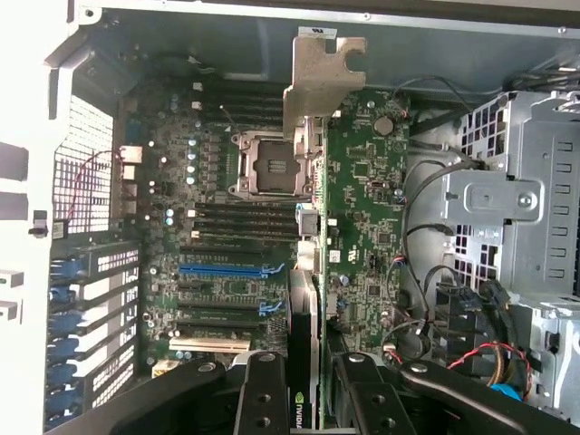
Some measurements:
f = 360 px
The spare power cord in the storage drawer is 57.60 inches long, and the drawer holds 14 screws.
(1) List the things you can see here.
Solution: A black gripper, a card with a metal bracket, a green circuit board, a processor socket, expansion slots, cables, blue plastic parts and a metal case.
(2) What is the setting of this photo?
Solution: Inside an open computer case
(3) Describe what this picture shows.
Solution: A black gripper holds a card with a metal bracket above the green circuit board inside an open computer case.
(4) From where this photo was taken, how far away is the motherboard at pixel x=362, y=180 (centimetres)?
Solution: Relative to the camera, the motherboard at pixel x=362, y=180 sits at a depth of 39 centimeters.
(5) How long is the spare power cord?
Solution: The spare power cord is 57.60 inches long.
